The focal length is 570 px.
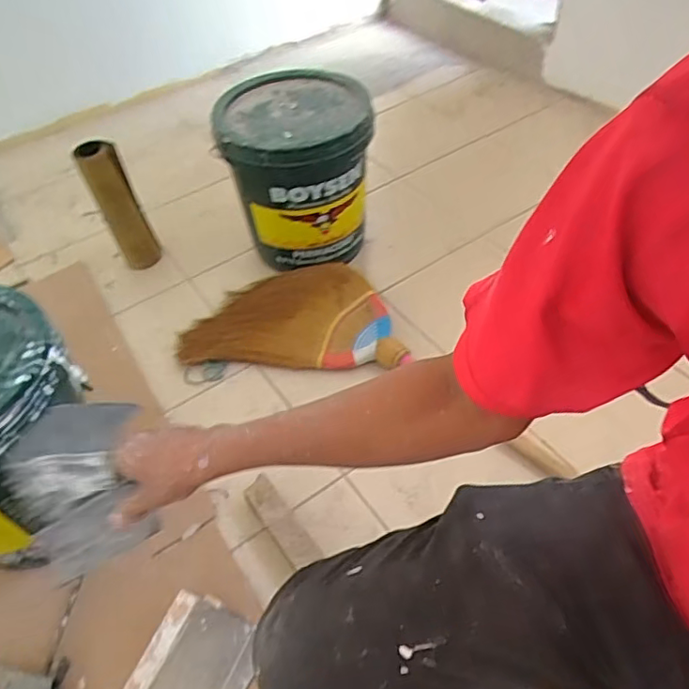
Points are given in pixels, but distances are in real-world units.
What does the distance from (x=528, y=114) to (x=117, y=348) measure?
1.303 m

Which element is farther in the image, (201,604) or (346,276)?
(346,276)

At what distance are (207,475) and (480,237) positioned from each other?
1011 millimetres

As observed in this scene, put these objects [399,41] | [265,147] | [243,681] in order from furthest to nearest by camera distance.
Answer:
[399,41], [265,147], [243,681]

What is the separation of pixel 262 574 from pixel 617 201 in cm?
77.3

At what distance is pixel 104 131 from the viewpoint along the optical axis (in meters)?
2.342

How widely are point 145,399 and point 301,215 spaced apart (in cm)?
47.3

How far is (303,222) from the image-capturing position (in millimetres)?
1172

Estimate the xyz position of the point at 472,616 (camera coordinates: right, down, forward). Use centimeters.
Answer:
(10.3, 21.8, 45.9)

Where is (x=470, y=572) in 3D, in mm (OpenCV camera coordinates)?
(105, 188, 474)

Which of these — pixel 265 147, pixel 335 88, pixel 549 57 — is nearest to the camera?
pixel 265 147

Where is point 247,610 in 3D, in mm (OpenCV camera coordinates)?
(-141, 386, 831)

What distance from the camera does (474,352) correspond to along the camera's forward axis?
1.323 ft

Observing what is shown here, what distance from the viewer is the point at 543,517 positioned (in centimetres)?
51.1

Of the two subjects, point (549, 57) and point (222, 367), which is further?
point (549, 57)

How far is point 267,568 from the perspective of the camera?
34.44 inches

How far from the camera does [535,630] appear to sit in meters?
0.457

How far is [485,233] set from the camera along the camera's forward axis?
1.348 metres

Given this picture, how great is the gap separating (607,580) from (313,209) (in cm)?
87.1

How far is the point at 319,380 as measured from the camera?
3.611 feet

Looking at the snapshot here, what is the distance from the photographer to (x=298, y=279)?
1.221 m

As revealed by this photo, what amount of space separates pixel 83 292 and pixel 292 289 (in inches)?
20.79

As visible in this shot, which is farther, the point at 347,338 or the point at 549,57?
the point at 549,57
